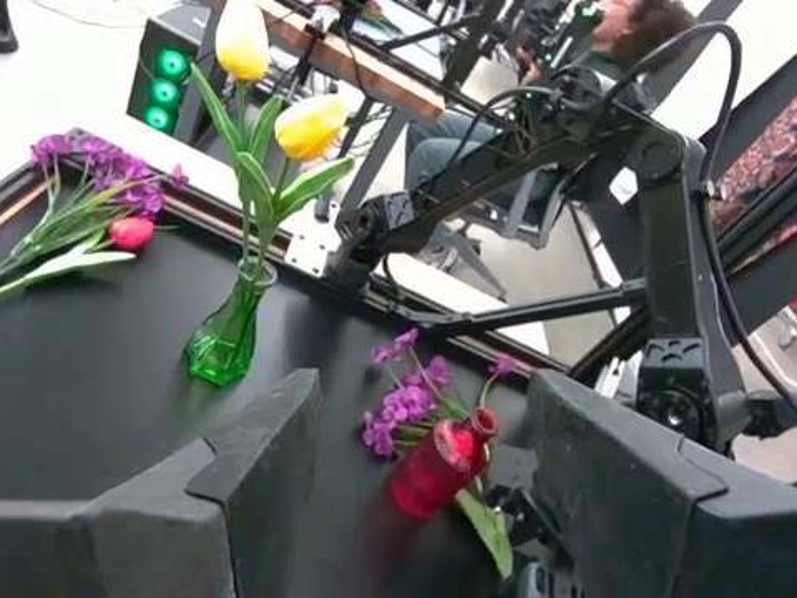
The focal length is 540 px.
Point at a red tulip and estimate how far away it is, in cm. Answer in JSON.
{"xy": [133, 230], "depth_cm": 56.9}
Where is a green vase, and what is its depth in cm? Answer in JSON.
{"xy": [221, 343], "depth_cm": 50.6}
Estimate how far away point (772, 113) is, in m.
2.709
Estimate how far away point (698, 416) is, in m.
0.366
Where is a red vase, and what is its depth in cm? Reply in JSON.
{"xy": [442, 464], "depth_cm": 47.9}
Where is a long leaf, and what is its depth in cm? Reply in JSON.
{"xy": [324, 175], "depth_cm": 35.5}
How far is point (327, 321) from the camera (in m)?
0.659
